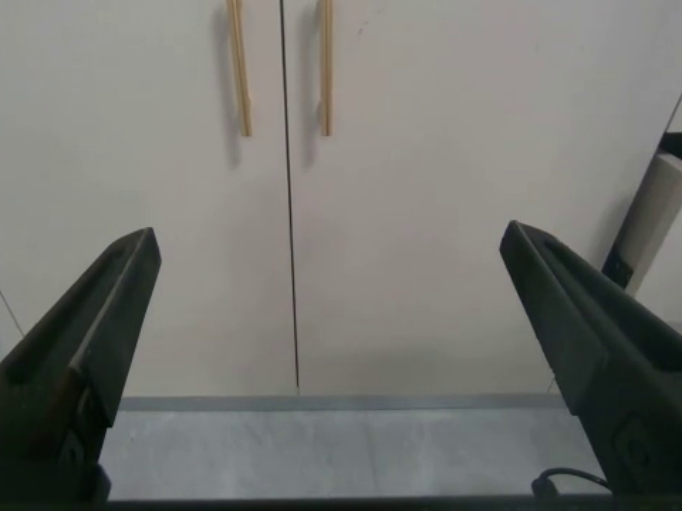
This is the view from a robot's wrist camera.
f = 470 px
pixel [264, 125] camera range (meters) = 0.473
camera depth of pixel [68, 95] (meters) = 0.438
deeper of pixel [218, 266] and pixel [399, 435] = pixel [399, 435]
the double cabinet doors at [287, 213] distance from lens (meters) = 0.537
